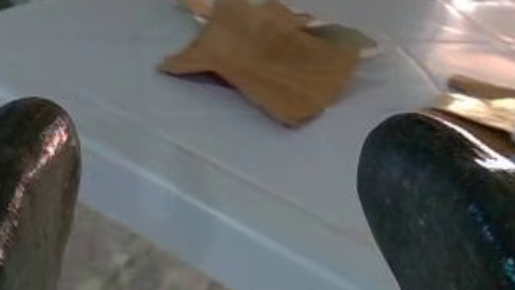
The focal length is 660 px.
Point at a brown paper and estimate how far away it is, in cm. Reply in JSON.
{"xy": [293, 73], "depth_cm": 43.4}
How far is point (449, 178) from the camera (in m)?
0.080
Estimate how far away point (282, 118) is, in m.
0.396
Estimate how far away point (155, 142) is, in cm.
36.6
